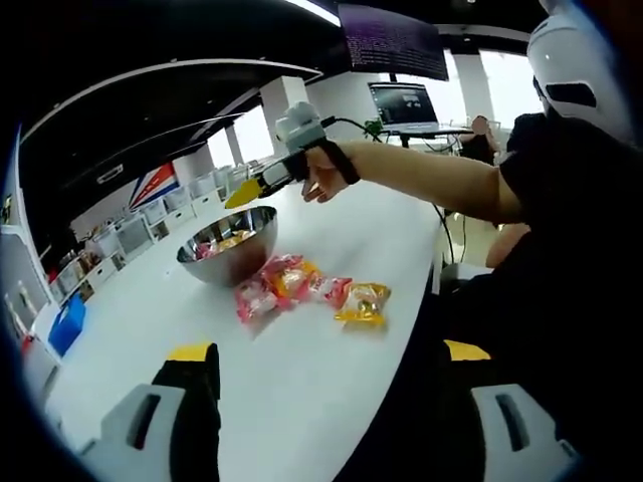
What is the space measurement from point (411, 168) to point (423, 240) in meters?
0.12

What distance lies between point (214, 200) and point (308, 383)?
104.66 inches

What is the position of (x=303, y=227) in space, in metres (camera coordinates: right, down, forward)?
(-0.060, -0.040, 0.498)

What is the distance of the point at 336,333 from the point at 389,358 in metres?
0.07

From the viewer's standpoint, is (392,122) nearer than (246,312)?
No

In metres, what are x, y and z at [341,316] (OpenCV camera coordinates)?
(0.013, 0.077, 0.217)

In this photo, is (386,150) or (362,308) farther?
(386,150)

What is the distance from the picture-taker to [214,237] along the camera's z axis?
39.3 centimetres

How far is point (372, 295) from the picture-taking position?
0.23m

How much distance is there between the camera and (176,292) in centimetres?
36.5

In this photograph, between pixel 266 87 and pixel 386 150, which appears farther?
pixel 266 87

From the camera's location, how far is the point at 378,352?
183 millimetres

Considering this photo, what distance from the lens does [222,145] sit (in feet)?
17.31

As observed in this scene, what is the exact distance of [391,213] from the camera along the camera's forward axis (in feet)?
1.49

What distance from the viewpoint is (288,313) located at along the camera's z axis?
0.850ft

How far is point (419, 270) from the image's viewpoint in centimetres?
27.1

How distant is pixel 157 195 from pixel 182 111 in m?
3.79

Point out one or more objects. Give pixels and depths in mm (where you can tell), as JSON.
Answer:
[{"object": "laptop", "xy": [402, 105], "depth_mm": 771}, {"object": "steel bowl", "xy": [244, 241], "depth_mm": 271}, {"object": "white table", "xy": [151, 321]}]
